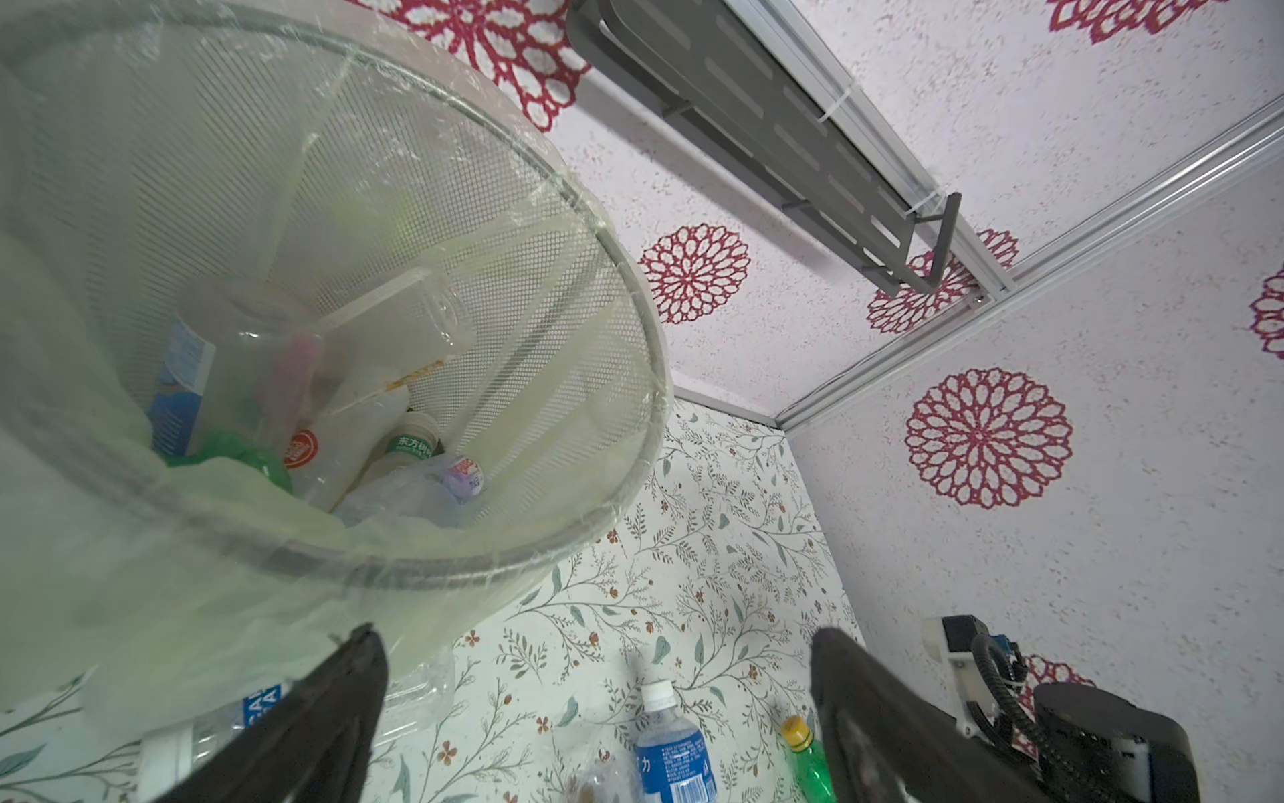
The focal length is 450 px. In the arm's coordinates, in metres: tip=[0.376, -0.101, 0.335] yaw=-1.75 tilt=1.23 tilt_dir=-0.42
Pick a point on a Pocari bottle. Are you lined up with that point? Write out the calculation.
Pocari bottle: pixel (675, 767)
Spot straight below the gripper: (340, 749)
Error right in the picture ≈ 0.248 m
Error up in the picture ≈ -0.008 m
Picture right, in the arm's axes = (cos(yaw), sin(yaw)) = (cos(-1.75), sin(-1.75)) = (-0.178, -0.984)
Picture up, in the arm's axes = (-sin(yaw), cos(yaw)) = (0.984, -0.178)
Move = error right × picture right + error up × picture up = 0.248 × (-0.178, -0.984) + (-0.008) × (0.984, -0.178) = (-0.052, -0.243) m
Target = tip + move = (0.376, -0.101) + (-0.052, -0.243) = (0.324, -0.344) m
Distance to move = √((-0.052)² + (-0.243)²) = 0.249 m
Lined up (within 0.02 m)? 0.249 ≥ 0.02, so no
